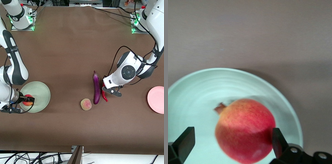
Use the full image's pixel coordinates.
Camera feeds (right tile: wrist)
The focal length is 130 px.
So how much further back is pixel (286, 20) than pixel (253, 123), then?
[A] 4 cm [B] 8 cm
A

So how much further back is pixel (306, 62) than the yellowish blush at pixel (226, 115), then?
[A] 15 cm [B] 7 cm [C] 30 cm [D] 3 cm
D

How far back from the lens is pixel (283, 88)?
[A] 10 cm [B] 44 cm [C] 93 cm [D] 20 cm
D

the depth at pixel (196, 27)?
[A] 20 cm [B] 37 cm
A

What is the distance between the camera and pixel (325, 67)?
[A] 7 cm [B] 20 cm [C] 12 cm
B

How long would a straight line from the yellowish blush at pixel (226, 115) to pixel (286, 20) be?
[A] 33 cm [B] 147 cm [C] 15 cm [D] 69 cm
C

In three-dimensional space, how far apart are pixel (325, 67) and pixel (283, 88)?
[A] 2 cm [B] 1 cm [C] 4 cm [D] 7 cm
D

